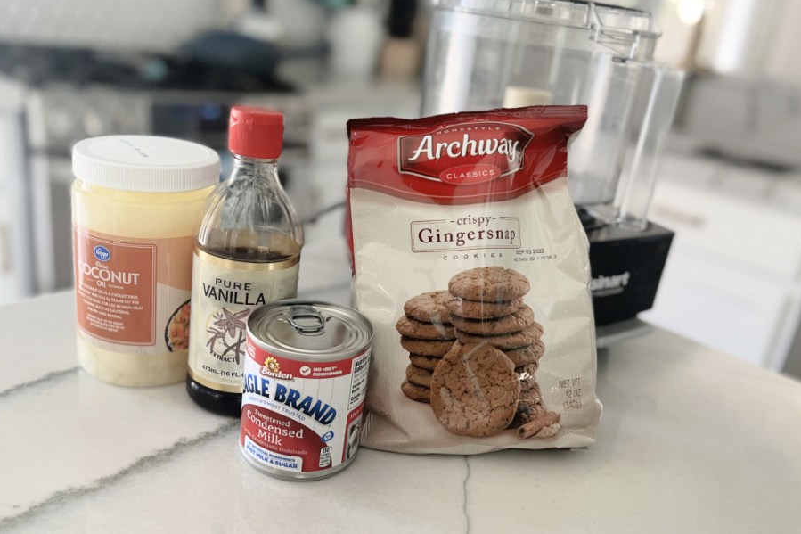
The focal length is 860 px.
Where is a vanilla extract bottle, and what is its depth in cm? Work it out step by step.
Position in the image: (241, 260)
Edges: (210, 411), (268, 110)
Size in the image = √((268 − 210)² + (411 − 110)²) = 307 px
True size ≈ 19.7 cm
Depth = focal length × true size ÷ size in the image = 860 × 19.7 ÷ 307 = 55.2 cm
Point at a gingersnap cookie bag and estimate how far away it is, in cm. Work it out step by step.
Position in the image: (473, 281)
Edges: (452, 114), (493, 448)
Size in the image = √((493 − 452)² + (448 − 114)²) = 337 px
True size ≈ 22.1 cm
Depth = focal length × true size ÷ size in the image = 860 × 22.1 ÷ 337 = 56.4 cm
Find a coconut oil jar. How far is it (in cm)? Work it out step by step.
Position in the image: (136, 254)
Edges: (127, 385), (144, 135)
Size in the image = √((144 − 127)² + (385 − 135)²) = 251 px
True size ≈ 16.3 cm
Depth = focal length × true size ÷ size in the image = 860 × 16.3 ÷ 251 = 55.8 cm
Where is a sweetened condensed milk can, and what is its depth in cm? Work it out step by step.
Position in the image: (304, 387)
Edges: (292, 479), (314, 301)
Size in the image = √((314 − 292)² + (479 − 301)²) = 179 px
True size ≈ 10.6 cm
Depth = focal length × true size ÷ size in the image = 860 × 10.6 ÷ 179 = 50.9 cm
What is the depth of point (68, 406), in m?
0.562
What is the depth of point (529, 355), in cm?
56.0
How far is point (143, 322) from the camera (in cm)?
56.7
